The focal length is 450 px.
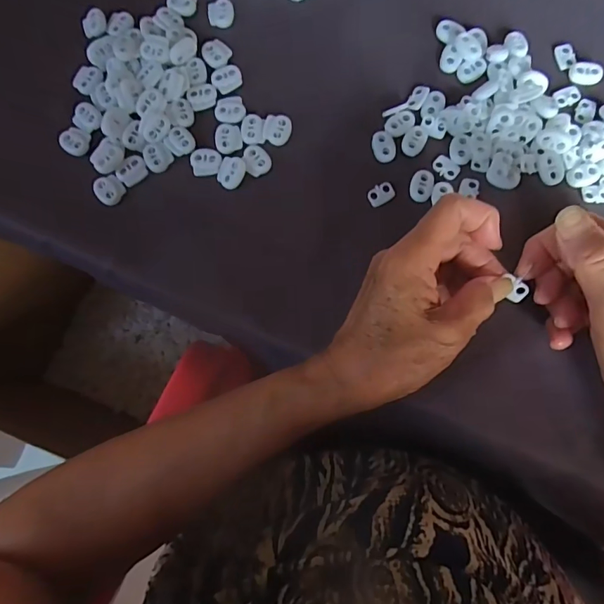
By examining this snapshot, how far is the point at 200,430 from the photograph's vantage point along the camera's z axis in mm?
246

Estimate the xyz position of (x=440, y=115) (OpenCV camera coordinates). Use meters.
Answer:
(0.098, -0.131, 0.313)

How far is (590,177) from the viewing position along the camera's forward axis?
0.30 m

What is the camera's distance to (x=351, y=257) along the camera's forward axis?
31.3cm

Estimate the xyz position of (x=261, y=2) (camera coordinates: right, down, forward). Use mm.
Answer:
(-31, -232, 348)

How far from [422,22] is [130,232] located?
0.880 feet

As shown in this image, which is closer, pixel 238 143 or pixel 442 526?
pixel 442 526

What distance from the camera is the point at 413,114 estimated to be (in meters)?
0.32

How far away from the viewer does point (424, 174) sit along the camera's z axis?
31.1 centimetres

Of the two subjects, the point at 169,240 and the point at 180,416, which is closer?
the point at 180,416

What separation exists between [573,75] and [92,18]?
0.36 m

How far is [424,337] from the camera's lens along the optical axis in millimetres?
229

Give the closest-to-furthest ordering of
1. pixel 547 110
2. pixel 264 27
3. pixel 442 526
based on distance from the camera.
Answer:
pixel 442 526, pixel 547 110, pixel 264 27

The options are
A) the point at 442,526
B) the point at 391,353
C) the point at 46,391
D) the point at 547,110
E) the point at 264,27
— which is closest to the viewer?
the point at 391,353

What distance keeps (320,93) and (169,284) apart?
0.18 m

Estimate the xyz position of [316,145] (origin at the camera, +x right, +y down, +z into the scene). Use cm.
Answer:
(1.1, -11.2, 32.1)

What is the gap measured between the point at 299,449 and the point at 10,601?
0.598 feet

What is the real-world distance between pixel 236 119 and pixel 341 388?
0.21 metres

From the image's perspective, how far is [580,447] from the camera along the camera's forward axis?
273 millimetres

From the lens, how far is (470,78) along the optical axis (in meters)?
0.32

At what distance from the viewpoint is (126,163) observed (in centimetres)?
32.5

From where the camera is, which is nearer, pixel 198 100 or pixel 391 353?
pixel 391 353

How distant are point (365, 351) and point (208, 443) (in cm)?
9.9
